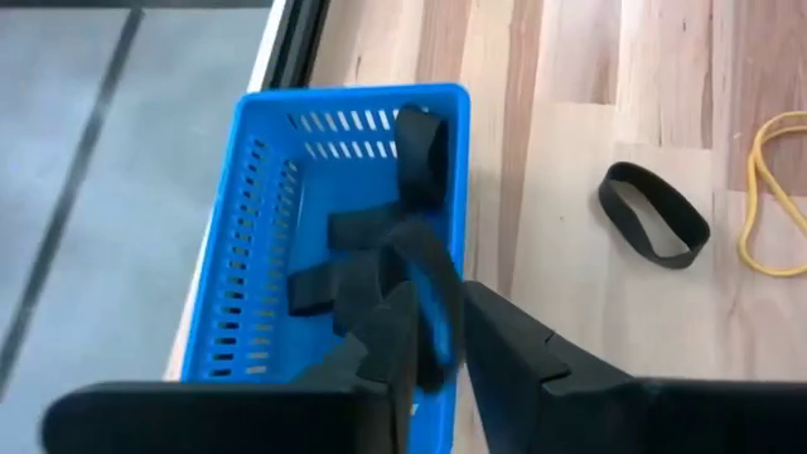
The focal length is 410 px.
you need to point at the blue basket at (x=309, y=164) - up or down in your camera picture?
Up
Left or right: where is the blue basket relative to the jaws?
Left
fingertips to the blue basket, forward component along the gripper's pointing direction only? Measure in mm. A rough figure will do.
139 millimeters
